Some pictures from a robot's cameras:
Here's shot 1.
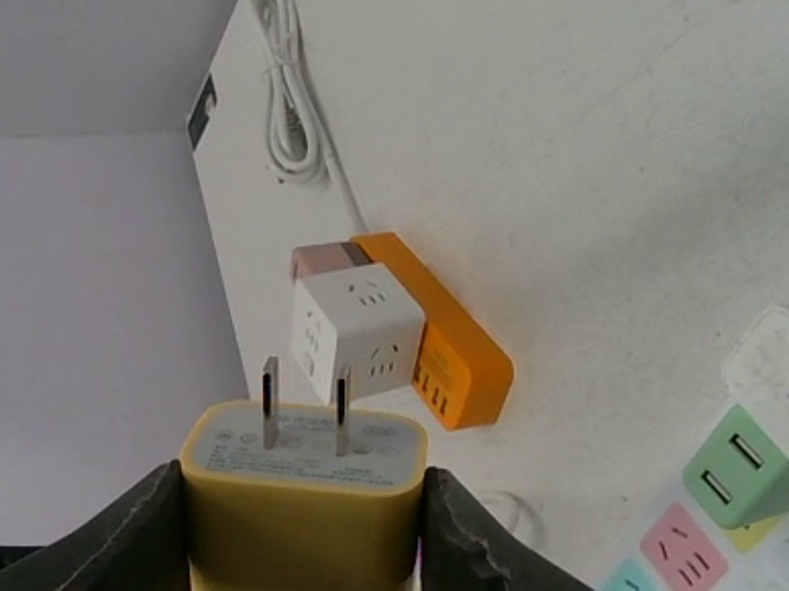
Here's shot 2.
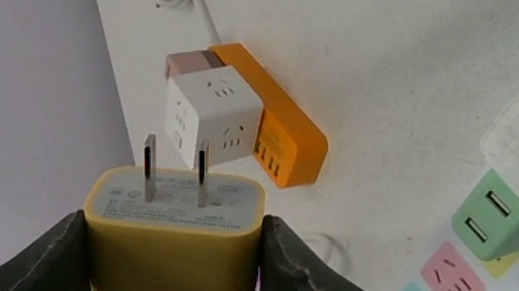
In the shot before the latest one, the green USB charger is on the right.
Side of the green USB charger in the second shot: right.
